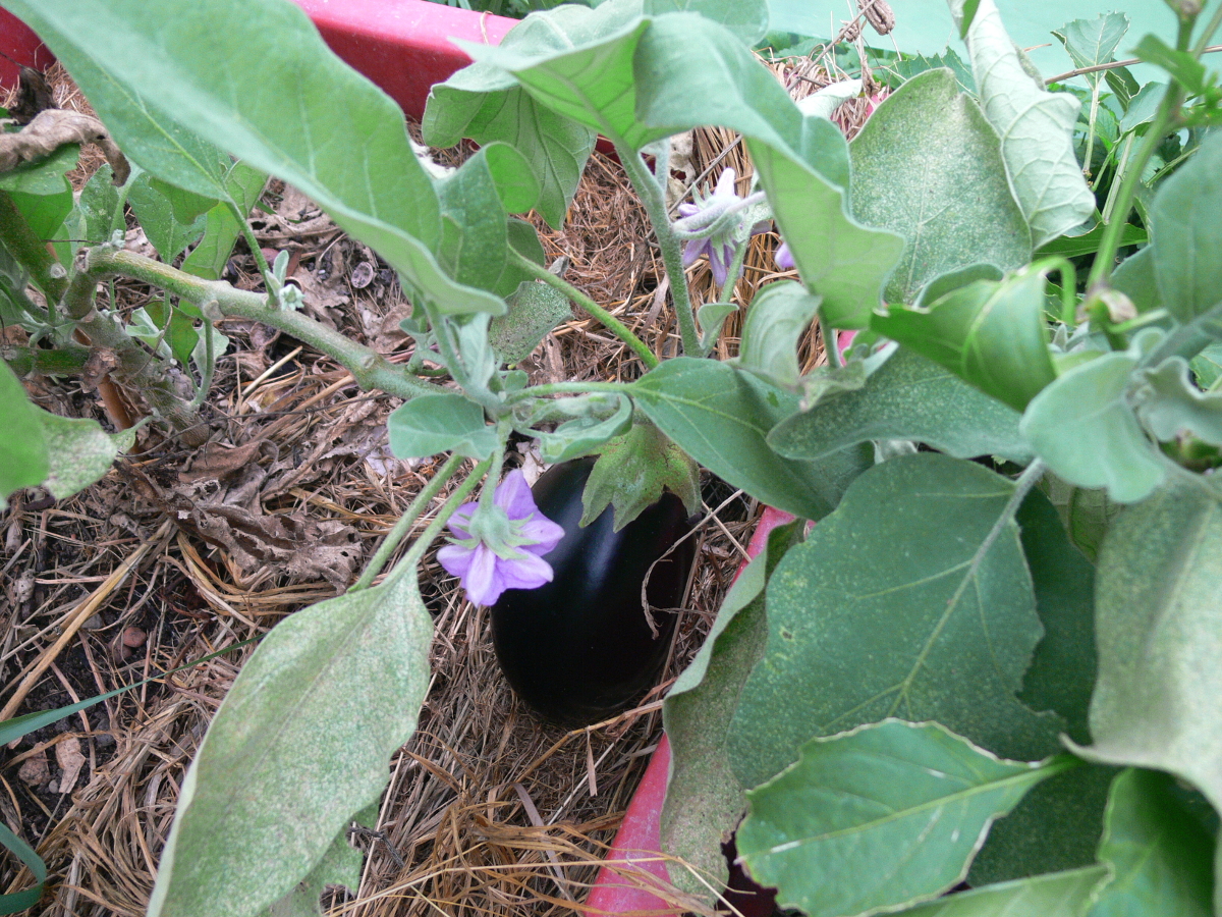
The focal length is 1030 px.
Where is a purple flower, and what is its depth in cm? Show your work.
Location: (501, 543)
Endpoints: (466, 597), (533, 497)
Size in the image = √((533 − 466)² + (597 − 497)²) = 120 px
Real size ≈ 4.2 cm
Depth = focal length × real size / size in the image = 1030 × 4.2 / 120 = 36.0 cm
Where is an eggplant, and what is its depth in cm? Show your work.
Location: (594, 606)
Endpoints: (555, 719), (662, 494)
Size in the image = √((662 − 555)² + (719 − 494)²) = 249 px
Real size ≈ 11.3 cm
Depth = focal length × real size / size in the image = 1030 × 11.3 / 249 = 46.7 cm
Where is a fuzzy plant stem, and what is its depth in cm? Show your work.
Location: (258, 312)
Endpoints: (90, 250), (445, 389)
Size in the image = √((445 − 90)² + (389 − 250)²) = 381 px
Real size ≈ 14.6 cm
Depth = focal length × real size / size in the image = 1030 × 14.6 / 381 = 39.5 cm
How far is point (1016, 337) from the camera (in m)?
0.245
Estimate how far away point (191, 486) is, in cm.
53.8
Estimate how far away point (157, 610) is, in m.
0.547
